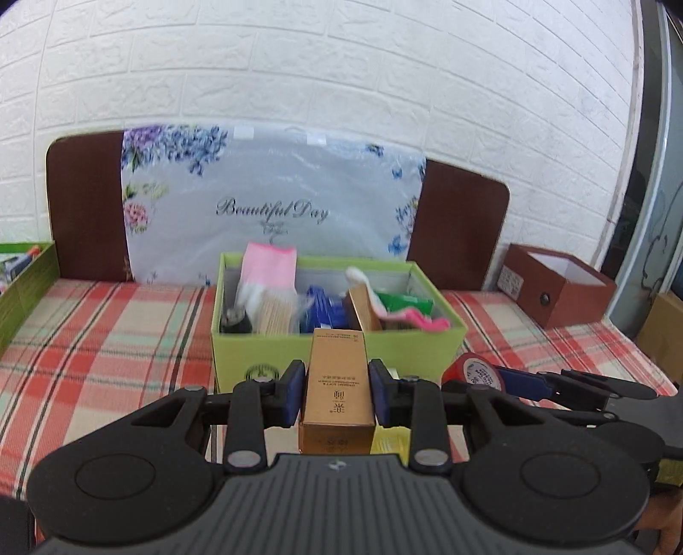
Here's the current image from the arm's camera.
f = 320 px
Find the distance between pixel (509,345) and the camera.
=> Approximately 48.2cm
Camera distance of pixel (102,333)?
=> Approximately 34.7cm
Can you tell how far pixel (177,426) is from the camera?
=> Approximately 6.8cm
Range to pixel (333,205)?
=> Approximately 49.5cm
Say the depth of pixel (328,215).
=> Approximately 50.2cm
